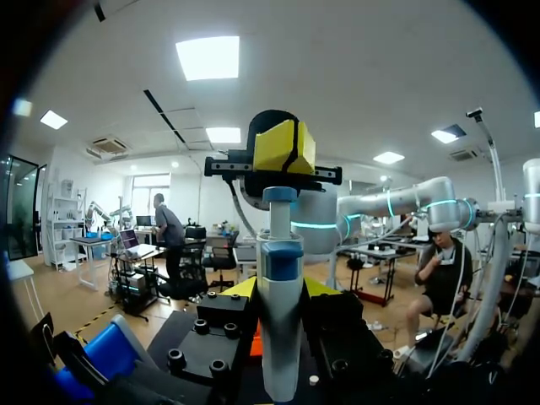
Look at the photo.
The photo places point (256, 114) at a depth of 2.33 m.
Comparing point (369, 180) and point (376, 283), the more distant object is point (369, 180).
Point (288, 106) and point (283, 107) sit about 0.07 m from each other.
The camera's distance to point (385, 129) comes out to 2.43 m.
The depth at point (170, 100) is 1.67 m.
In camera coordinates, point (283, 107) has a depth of 2.16 m.
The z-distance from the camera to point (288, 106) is 2.13 m.
